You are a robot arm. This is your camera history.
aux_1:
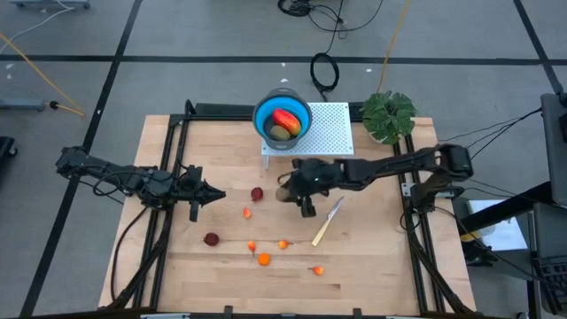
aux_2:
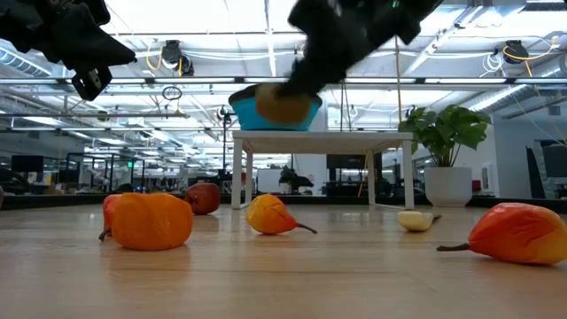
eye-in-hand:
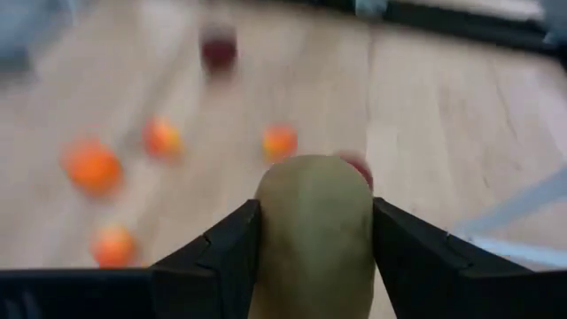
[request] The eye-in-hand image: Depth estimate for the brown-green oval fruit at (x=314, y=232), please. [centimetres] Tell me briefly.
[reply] Somewhere near 9.0 centimeters.
